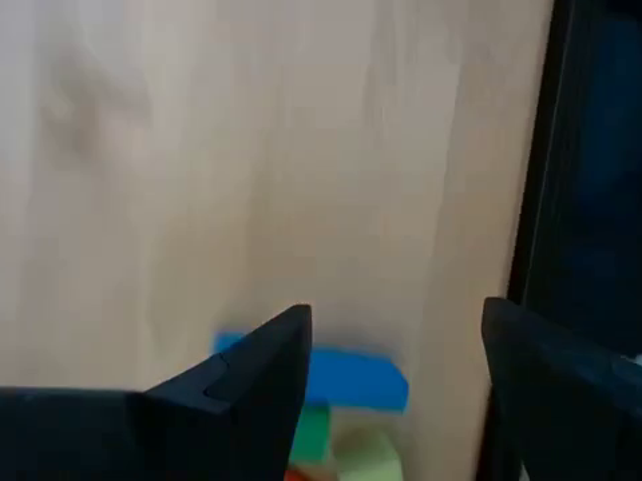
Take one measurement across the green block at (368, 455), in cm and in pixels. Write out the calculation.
Physical size ≈ 3.4 cm
Endpoints: (335, 455), (397, 455)
Apparent size = 397 - 335 = 62 px
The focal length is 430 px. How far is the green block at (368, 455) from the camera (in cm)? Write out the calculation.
Depth = focal length · physical size / apparent size = 430 · 3.4 / 62 = 23.6 cm
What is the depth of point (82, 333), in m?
0.198
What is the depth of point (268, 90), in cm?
20.2
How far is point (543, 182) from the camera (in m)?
0.240
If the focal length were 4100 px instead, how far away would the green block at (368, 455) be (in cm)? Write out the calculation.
Depth = focal length · physical size / apparent size = 4100 · 3.4 / 62 = 224.8 cm
